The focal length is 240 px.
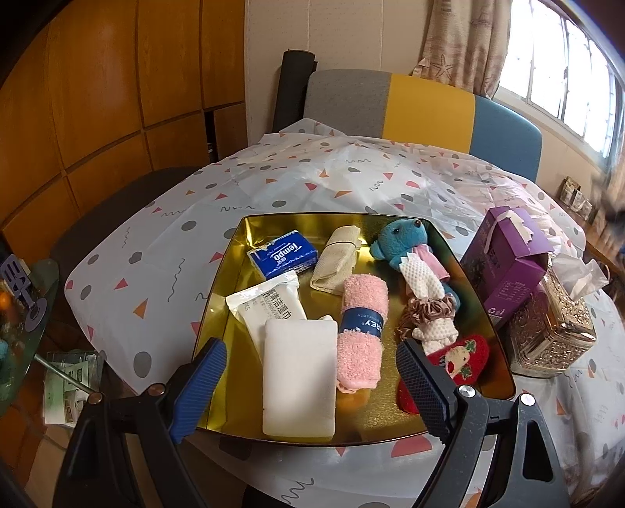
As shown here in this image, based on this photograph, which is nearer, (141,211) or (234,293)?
(234,293)

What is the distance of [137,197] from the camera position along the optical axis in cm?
53.5

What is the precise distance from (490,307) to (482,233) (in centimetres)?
9.5

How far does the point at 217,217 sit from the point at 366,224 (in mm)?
270

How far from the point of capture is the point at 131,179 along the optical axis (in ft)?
2.319

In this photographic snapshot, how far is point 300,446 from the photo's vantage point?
122 mm

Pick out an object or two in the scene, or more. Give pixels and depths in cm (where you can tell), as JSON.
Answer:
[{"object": "gold tissue holder", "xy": [554, 332]}, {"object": "gold tray", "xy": [387, 407], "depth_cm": 18.4}, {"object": "purple box", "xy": [508, 258], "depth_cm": 18.4}]

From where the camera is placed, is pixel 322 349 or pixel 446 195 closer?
pixel 322 349

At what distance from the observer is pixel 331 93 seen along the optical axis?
0.848 metres

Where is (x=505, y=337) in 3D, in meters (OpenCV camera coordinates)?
(0.251, 0.083, 0.225)

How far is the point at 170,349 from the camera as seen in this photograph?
22.3 centimetres

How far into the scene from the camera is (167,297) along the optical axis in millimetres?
277

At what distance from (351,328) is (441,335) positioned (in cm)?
9.0

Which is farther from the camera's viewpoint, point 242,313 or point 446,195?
point 446,195

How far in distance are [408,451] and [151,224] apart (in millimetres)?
556

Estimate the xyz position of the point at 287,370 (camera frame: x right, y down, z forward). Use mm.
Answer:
(-17, 73, 168)

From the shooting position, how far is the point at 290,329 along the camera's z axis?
0.595 feet

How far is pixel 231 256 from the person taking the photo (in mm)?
275
